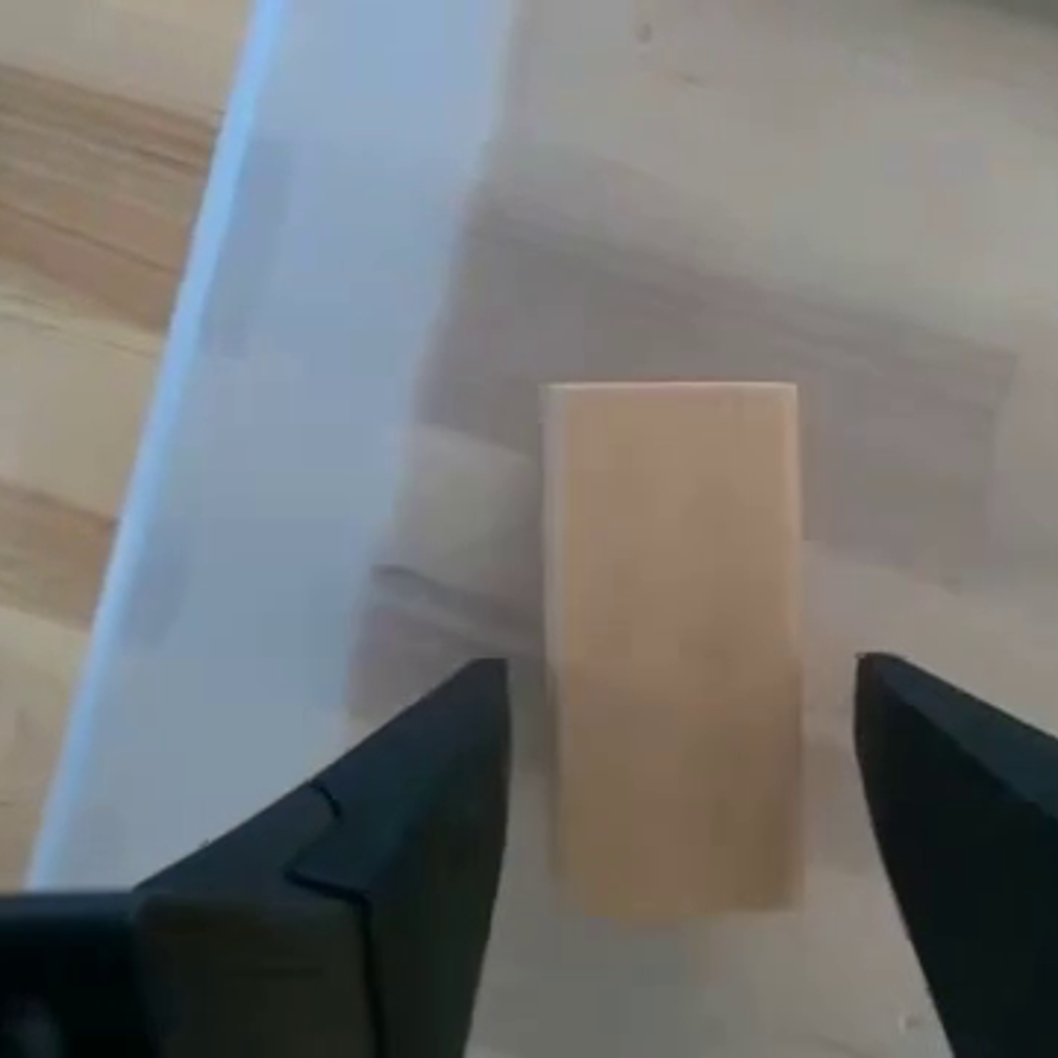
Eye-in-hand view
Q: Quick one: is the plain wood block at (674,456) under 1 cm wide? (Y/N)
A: N
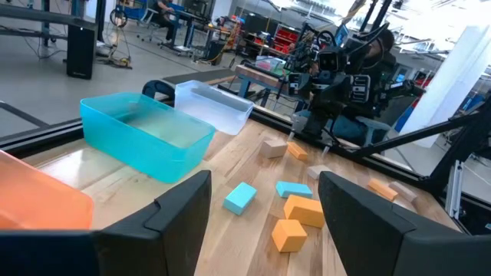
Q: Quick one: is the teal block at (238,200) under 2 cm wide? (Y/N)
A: N
